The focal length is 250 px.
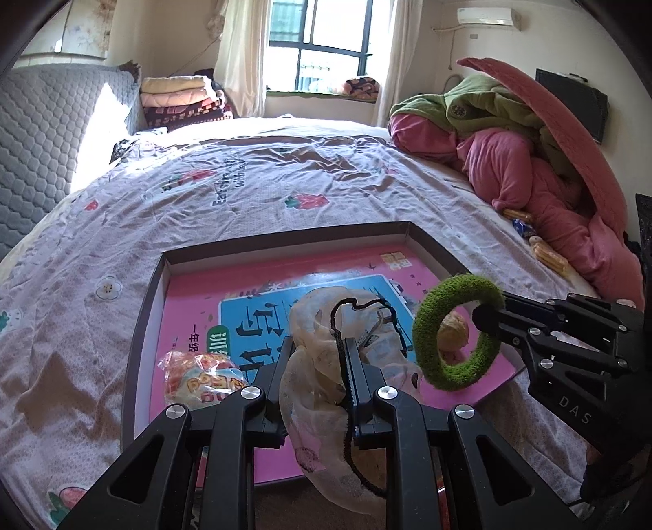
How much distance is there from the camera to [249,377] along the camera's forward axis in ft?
0.540

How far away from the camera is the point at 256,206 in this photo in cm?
37.0

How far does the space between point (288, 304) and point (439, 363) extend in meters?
0.138

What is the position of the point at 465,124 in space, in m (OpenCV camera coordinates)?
(0.481, -0.520, 0.624)

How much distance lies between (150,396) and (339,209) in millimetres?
352

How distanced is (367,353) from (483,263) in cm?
26.9

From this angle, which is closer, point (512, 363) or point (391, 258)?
point (512, 363)

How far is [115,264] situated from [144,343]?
149 mm

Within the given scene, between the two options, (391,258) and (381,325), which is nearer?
(381,325)

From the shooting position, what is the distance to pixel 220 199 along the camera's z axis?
1.254 feet

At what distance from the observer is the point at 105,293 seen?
195mm

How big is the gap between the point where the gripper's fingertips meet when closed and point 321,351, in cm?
3.3

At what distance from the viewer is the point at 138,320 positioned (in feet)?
0.516

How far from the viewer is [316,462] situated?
70mm

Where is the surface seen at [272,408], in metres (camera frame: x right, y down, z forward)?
(-0.016, 0.042, 0.074)

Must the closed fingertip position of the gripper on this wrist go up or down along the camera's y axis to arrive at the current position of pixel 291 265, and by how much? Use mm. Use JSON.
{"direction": "up", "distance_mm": 50}

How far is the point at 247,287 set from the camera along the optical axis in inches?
9.34

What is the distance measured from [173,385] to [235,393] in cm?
6.2

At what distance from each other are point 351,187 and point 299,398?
0.440m

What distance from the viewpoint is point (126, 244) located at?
10.37 inches

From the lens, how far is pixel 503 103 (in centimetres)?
47.3

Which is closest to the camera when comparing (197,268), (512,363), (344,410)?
(344,410)

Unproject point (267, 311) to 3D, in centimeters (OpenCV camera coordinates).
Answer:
(-4.8, 2.7, 21.4)

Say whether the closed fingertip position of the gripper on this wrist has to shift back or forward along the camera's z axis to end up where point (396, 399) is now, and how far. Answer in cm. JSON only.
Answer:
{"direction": "back", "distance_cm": 5.8}

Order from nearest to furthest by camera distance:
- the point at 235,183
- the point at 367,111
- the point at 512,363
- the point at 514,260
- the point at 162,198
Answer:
the point at 512,363 < the point at 514,260 < the point at 162,198 < the point at 235,183 < the point at 367,111

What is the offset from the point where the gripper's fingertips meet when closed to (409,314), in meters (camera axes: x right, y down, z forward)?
(0.080, -0.003, 0.088)

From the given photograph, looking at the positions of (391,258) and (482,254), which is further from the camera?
(482,254)
